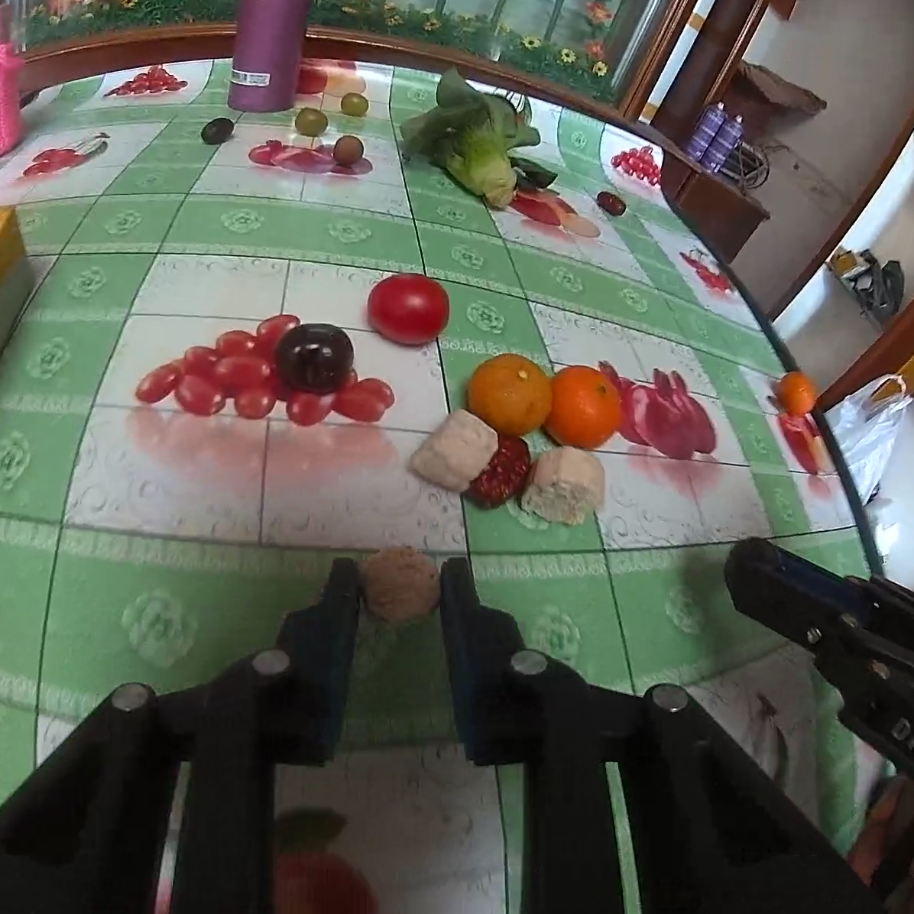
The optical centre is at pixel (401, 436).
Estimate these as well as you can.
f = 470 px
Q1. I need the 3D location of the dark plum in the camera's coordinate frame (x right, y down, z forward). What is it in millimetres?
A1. (-27, -31, 157)

